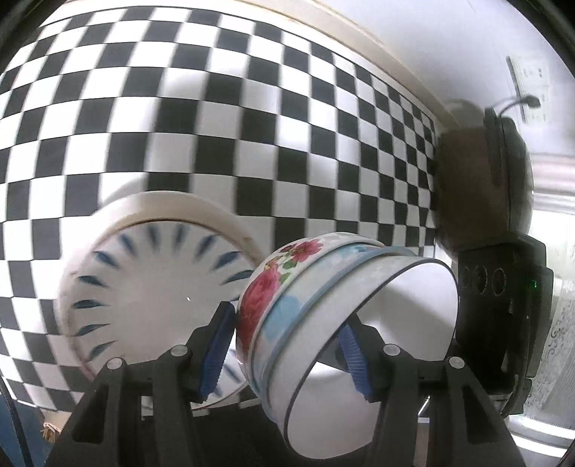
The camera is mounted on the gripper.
depth difference (pixel x=390, y=168 farther than the checkered tablecloth at x=246, y=120) = 124 millimeters
measured depth of pixel x=128, y=254 = 158 millimeters
pixel x=357, y=113 camera distance = 284 millimeters
depth of pixel x=162, y=289 = 174 millimeters
pixel x=357, y=113–pixel x=154, y=283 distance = 321 millimeters
pixel x=154, y=283 distance from viewpoint = 171 millimeters
